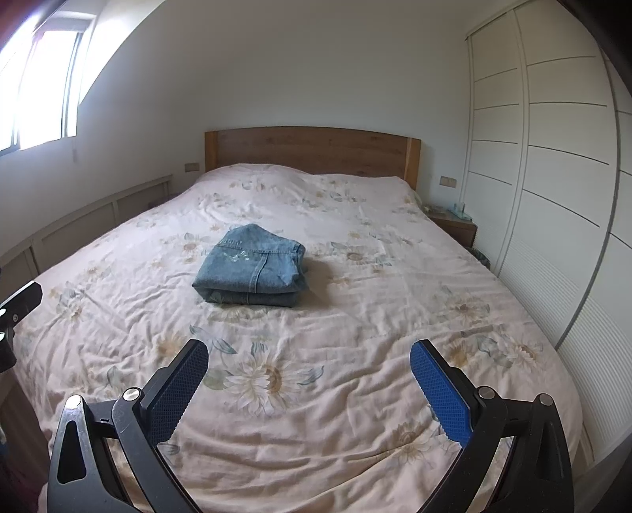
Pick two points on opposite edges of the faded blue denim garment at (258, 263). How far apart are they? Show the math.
Physical size ≈ 23.3 cm
Edge pixels: (204, 261), (301, 266)
Apparent size = √((301 - 204)² + (266 - 261)²) = 97 px
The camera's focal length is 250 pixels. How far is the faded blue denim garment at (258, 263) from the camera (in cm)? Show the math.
Depth = focal length · physical size / apparent size = 250 · 23.3 / 97 = 60.1 cm
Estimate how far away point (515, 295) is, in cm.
111.3
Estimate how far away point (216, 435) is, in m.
0.247
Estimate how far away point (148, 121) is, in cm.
140.2
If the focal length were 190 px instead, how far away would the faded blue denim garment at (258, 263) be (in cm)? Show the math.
Depth = focal length · physical size / apparent size = 190 · 23.3 / 97 = 45.6 cm
